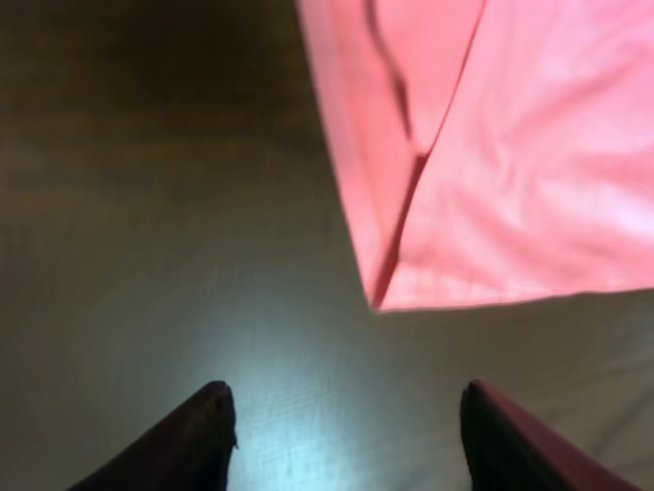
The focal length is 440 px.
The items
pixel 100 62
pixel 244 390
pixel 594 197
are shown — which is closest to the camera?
pixel 100 62

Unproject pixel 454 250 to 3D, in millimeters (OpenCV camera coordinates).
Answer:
(68, 3, 232)

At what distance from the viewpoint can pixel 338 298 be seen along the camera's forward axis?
0.731 ft

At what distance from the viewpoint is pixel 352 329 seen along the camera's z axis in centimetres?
22.6

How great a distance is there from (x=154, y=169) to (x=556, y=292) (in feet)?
0.734

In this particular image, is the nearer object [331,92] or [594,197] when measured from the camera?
[331,92]

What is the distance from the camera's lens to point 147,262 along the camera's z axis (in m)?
0.202

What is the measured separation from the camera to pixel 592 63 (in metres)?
0.228

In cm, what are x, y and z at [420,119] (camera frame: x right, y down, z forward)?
(4.7, -6.3, 22.1)

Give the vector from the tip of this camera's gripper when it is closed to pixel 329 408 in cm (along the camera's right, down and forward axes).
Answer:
(-0.2, 4.9, 13.1)

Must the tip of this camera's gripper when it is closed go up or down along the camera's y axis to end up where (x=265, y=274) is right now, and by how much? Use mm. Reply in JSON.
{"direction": "up", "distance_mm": 20}

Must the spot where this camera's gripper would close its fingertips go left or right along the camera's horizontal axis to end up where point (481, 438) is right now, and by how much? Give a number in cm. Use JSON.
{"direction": "right", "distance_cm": 2.6}

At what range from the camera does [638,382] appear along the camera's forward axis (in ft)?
0.886

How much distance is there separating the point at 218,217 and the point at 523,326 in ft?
0.584

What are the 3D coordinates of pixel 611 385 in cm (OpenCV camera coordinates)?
(17.7, 8.7, 26.5)

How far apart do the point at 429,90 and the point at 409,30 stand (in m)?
0.030

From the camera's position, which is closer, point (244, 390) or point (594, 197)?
point (244, 390)

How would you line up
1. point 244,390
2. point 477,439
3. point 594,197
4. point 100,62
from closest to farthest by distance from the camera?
point 477,439 → point 100,62 → point 244,390 → point 594,197

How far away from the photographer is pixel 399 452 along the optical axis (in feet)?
0.777

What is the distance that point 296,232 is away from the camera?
0.216m

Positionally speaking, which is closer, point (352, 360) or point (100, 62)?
point (100, 62)

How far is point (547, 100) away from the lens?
0.227 metres

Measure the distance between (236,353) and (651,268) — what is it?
0.799ft

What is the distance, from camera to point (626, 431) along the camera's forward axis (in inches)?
10.66

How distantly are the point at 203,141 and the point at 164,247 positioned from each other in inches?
2.02

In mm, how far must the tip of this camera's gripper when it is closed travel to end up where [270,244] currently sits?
127

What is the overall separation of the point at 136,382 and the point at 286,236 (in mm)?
95
